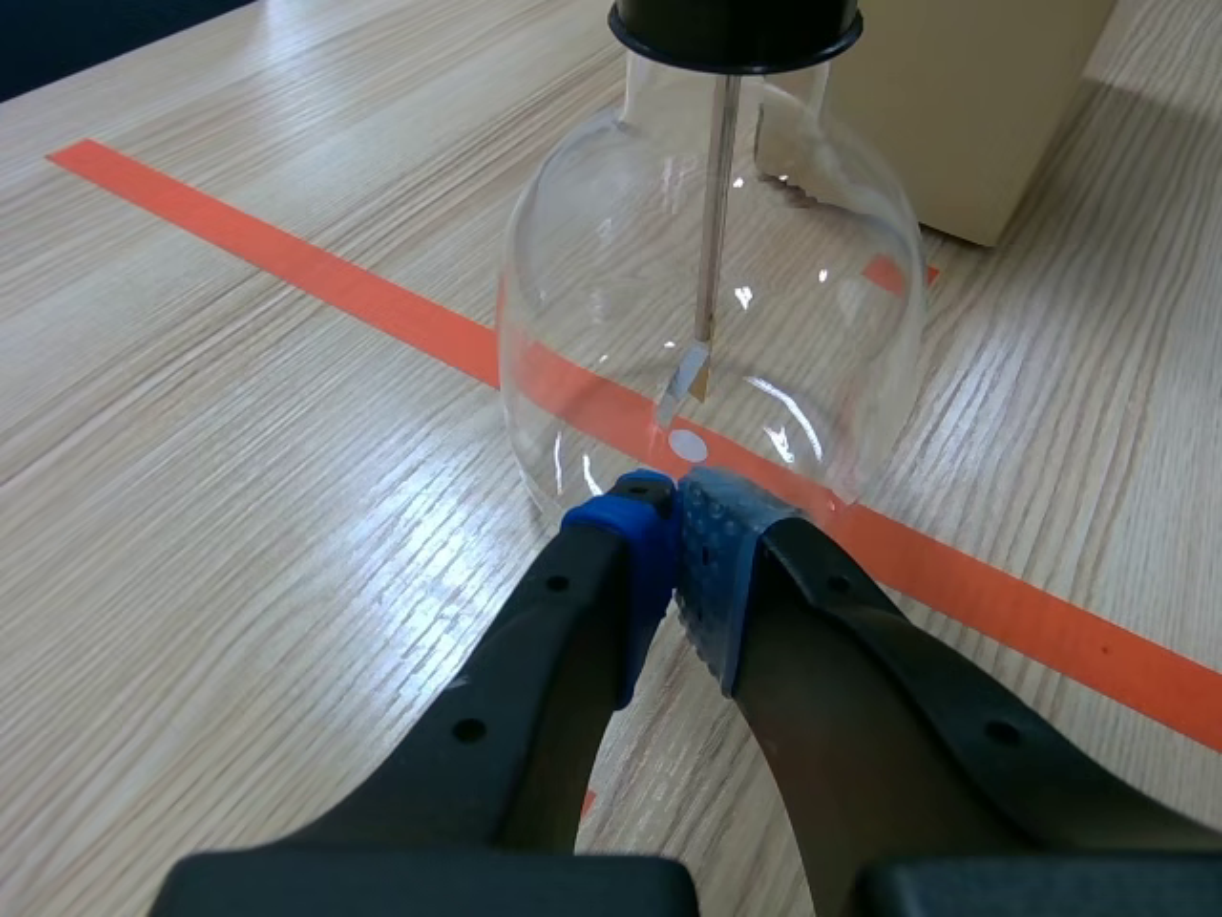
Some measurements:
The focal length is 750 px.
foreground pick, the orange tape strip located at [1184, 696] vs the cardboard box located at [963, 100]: The orange tape strip.
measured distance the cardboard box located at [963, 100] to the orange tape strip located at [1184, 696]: 189 millimeters.
